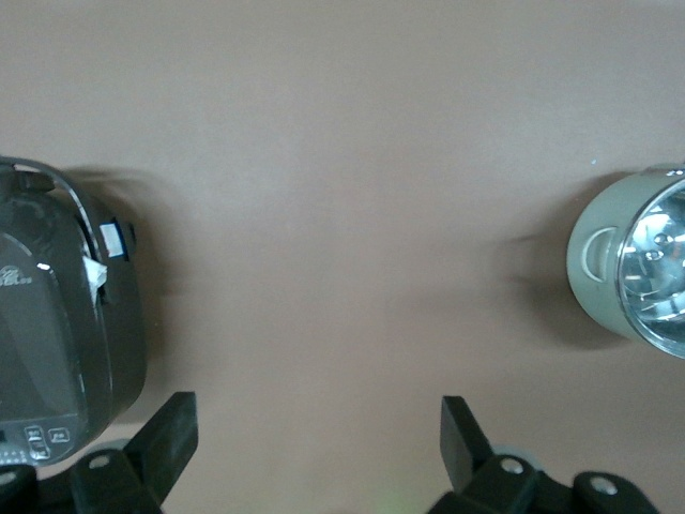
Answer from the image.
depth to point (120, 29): 23.7 in.
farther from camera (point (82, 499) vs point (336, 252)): Point (336, 252).
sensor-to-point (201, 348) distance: 26.3 in.
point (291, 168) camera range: 24.7 in.
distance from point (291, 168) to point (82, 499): 22.4 in.
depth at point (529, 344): 26.0 in.
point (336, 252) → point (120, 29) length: 18.0 in.
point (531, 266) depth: 25.4 in.
